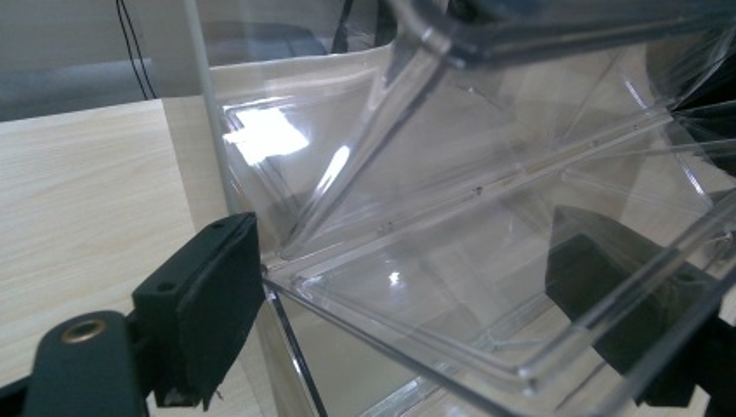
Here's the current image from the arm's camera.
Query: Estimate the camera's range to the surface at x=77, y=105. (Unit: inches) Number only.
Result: 52.0
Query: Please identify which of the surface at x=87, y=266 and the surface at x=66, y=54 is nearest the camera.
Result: surface at x=87, y=266
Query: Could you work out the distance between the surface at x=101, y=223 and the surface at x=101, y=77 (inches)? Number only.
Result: 54.1
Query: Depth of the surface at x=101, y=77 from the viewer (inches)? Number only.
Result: 51.6
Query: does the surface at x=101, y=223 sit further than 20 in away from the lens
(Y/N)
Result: N
